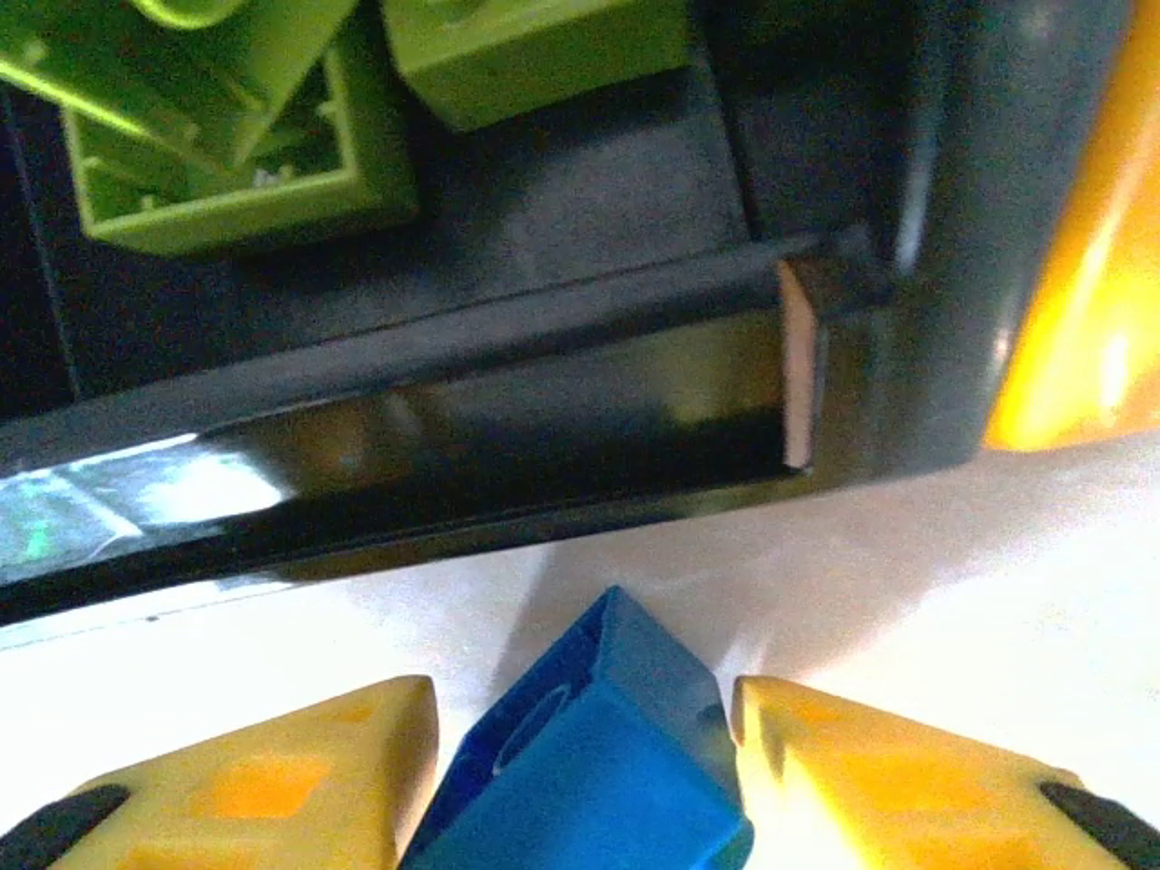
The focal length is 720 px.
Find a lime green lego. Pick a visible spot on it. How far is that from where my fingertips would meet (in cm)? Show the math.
Where the fingertips would meet: at (585, 712), depth ~ 9.3 cm
Lime green lego: at (484, 62), depth ~ 7.6 cm
Forward = object depth - fingertip depth = 7.6 - 9.3 = -1.7 cm
Right of the fingertips ~ -1.1 cm
Down from the fingertips ~ -7.6 cm
Total distance = sqrt(forward**2 + right**2 + down**2) = sqrt((-1.7)**2 + (-1.1)**2 + (-7.6)**2) = 7.9 cm
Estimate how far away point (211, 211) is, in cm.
7.4
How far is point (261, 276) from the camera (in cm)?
9.9
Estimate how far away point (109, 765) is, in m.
0.111
